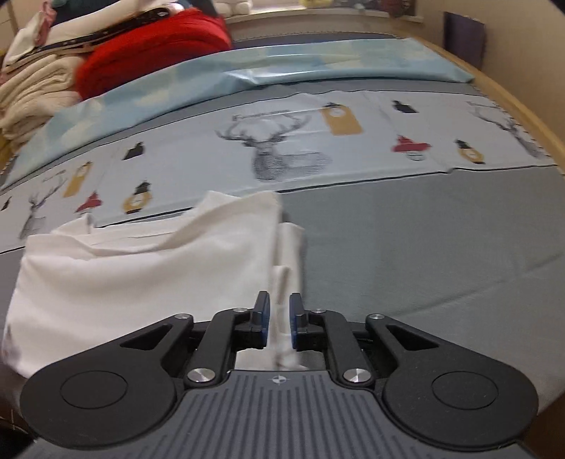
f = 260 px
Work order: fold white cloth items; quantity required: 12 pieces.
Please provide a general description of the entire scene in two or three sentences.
A black two-fingered gripper is positioned above a flat grey surface on which a white piece of cloth lies at the left. Behind the cloth are a white band printed with deer and other motifs and a strip of light blue fabric. A red cushion-like item and a pile of mostly cream-coloured textiles are visible at the upper left.
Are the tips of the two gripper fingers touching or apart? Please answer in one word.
Apart
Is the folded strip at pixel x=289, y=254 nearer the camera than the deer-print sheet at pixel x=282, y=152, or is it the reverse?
The folded strip is closest.
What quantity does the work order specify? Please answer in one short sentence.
The work order specifies 12 pieces.
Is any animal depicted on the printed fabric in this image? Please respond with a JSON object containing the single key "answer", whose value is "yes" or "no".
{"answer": "yes"}
